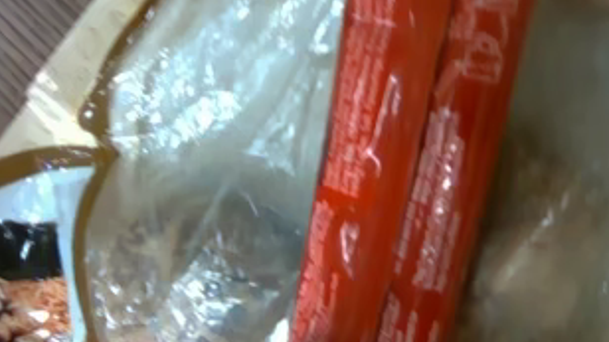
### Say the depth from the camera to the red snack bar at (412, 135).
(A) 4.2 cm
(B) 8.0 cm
(B)

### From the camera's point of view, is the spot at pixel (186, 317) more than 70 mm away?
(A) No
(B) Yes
(B)

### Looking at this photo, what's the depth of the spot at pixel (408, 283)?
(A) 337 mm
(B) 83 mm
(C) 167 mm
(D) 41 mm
(B)

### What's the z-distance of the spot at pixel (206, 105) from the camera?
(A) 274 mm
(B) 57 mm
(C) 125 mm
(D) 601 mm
(C)

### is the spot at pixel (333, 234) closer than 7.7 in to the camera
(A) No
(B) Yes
(B)

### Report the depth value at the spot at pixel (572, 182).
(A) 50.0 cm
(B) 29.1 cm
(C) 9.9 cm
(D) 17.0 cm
(C)

